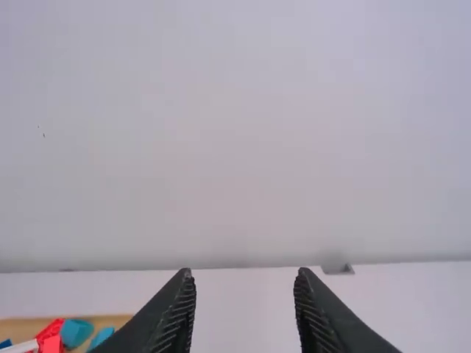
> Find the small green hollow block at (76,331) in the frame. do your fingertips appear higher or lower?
Higher
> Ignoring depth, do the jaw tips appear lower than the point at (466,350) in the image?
No
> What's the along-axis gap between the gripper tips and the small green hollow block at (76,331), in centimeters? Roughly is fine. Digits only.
21
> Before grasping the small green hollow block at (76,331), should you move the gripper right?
No
